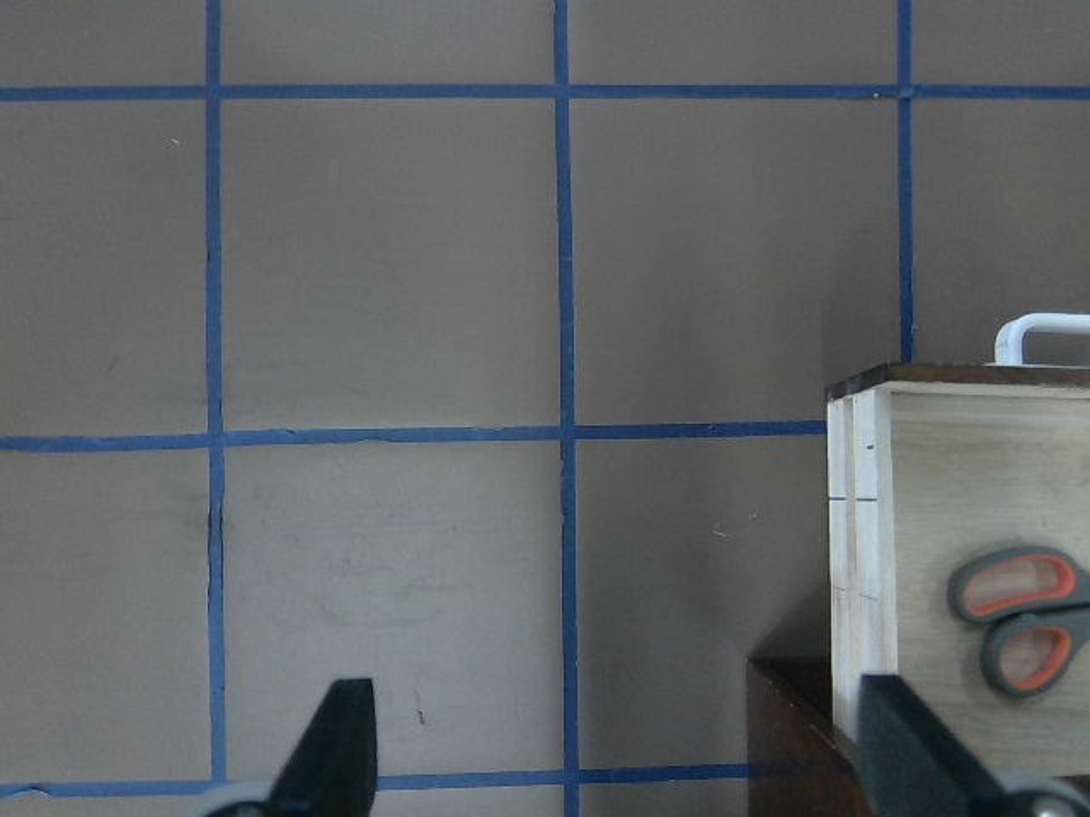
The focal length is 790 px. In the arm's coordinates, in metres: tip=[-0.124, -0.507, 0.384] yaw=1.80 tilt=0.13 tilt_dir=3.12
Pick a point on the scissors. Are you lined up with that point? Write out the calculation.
Scissors: pixel (1027, 591)
Spot straight below the gripper: (550, 503)
Offset right in the image ≈ 0.260 m
Offset up in the image ≈ -0.041 m
Image right, in the arm's axes = (cos(yaw), sin(yaw)) = (cos(1.80), sin(1.80)) = (-0.227, 0.974)
Image up, in the arm's axes = (-sin(yaw), cos(yaw)) = (-0.974, -0.227)
Move = offset right * image right + offset up * image up = 0.260 * (-0.227, 0.974) + (-0.041) * (-0.974, -0.227) = (-0.019, 0.263) m
Goal = tip + move = (-0.124, -0.507) + (-0.019, 0.263) = (-0.143, -0.244) m
Length of the move = sqrt((-0.019)^2 + 0.263^2) = 0.264 m
Lined up (within 0.02 m)? 0.264 >= 0.02, so no
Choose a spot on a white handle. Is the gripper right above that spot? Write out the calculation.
White handle: pixel (1039, 322)
Spot straight below the gripper: (550, 503)
Offset right in the image ≈ 0.258 m
Offset up in the image ≈ 0.106 m
Image right, in the arm's axes = (cos(yaw), sin(yaw)) = (cos(1.80), sin(1.80)) = (-0.227, 0.974)
Image up, in the arm's axes = (-sin(yaw), cos(yaw)) = (-0.974, -0.227)
Move = offset right * image right + offset up * image up = 0.258 * (-0.227, 0.974) + 0.106 * (-0.974, -0.227) = (-0.162, 0.227) m
Goal = tip + move = (-0.124, -0.507) + (-0.162, 0.227) = (-0.286, -0.280) m
Length of the move = sqrt((-0.162)^2 + 0.227^2) = 0.279 m
Lined up (within 0.02 m)? 0.279 >= 0.02, so no
